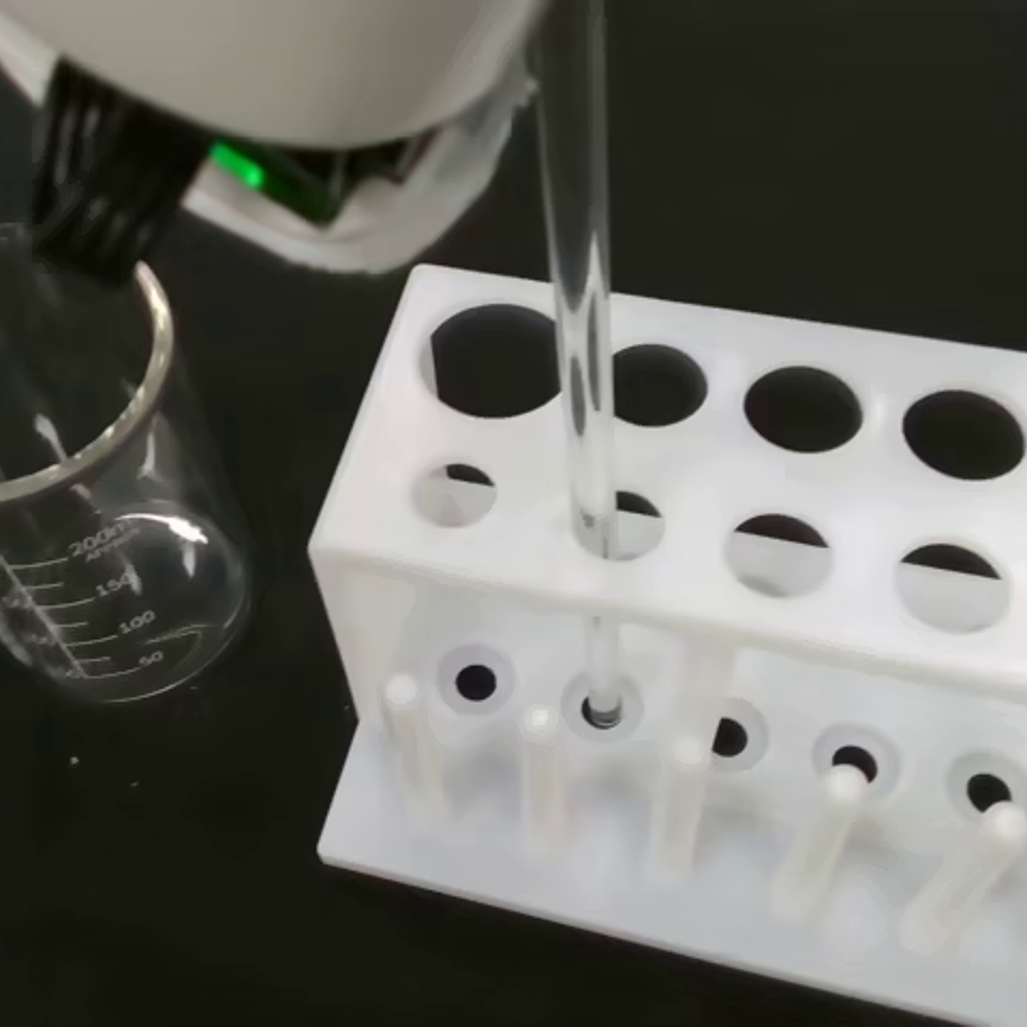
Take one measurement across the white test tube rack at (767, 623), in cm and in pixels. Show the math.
Physical size ≈ 13.2 cm
Edges: (693, 955), (786, 320)
Size in pixels = √((786 - 693)² + (955 - 320)²) = 642 px
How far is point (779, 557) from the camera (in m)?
0.317
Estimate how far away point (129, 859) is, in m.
0.295
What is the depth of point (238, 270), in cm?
38.7
